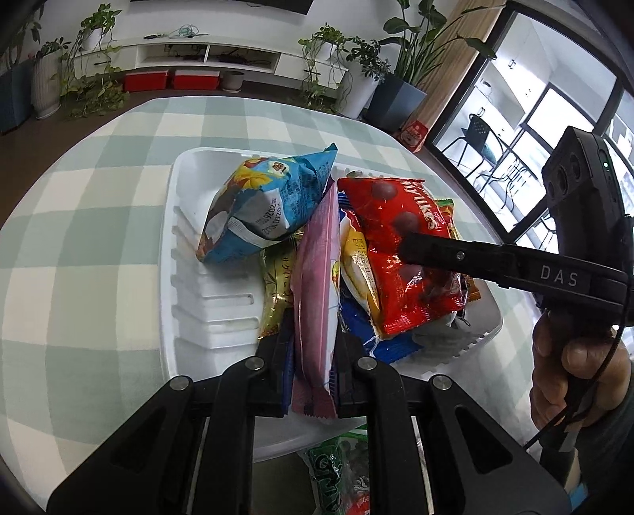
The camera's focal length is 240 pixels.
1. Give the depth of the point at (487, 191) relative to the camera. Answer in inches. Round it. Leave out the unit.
99
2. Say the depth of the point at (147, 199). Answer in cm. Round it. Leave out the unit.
17
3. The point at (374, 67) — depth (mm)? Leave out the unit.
1603
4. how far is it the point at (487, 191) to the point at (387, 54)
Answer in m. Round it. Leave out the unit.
2.09
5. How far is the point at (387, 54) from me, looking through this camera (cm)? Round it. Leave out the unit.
170
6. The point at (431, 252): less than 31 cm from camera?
yes
